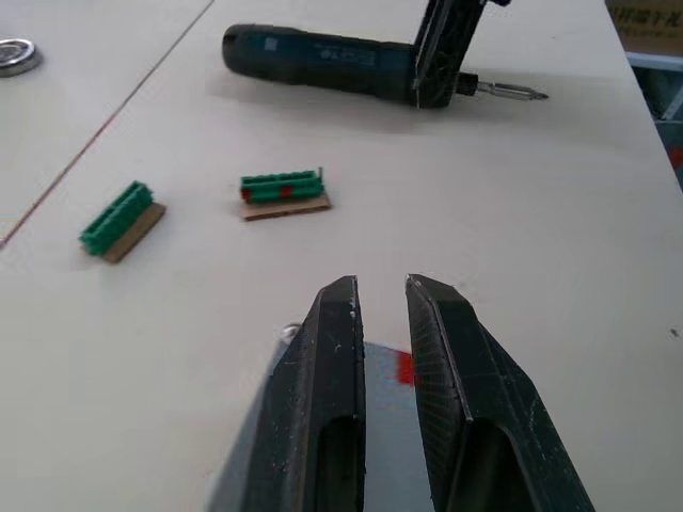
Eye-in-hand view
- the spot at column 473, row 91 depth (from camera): 0.303 m
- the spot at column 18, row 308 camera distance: 0.213 m
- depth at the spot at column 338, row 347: 0.069 m
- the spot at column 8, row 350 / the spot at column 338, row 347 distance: 0.208 m
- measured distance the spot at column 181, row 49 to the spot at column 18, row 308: 0.275 m
